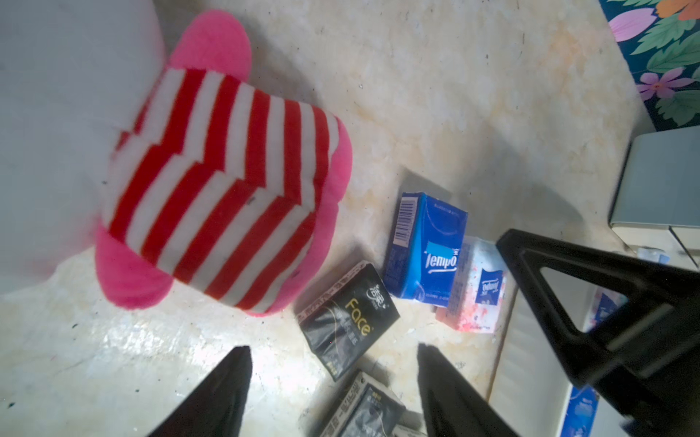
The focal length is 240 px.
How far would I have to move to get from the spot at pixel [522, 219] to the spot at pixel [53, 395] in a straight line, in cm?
38.6 cm
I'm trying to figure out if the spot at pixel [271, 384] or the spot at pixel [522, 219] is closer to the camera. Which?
the spot at pixel [271, 384]
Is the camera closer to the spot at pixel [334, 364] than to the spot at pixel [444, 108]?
yes
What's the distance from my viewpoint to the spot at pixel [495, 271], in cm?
21.0 cm
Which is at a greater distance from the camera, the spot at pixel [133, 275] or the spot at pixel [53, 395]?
the spot at pixel [53, 395]
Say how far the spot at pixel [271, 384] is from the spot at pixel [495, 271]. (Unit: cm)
19.6 cm
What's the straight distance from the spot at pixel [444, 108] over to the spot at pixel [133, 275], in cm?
23.5 cm
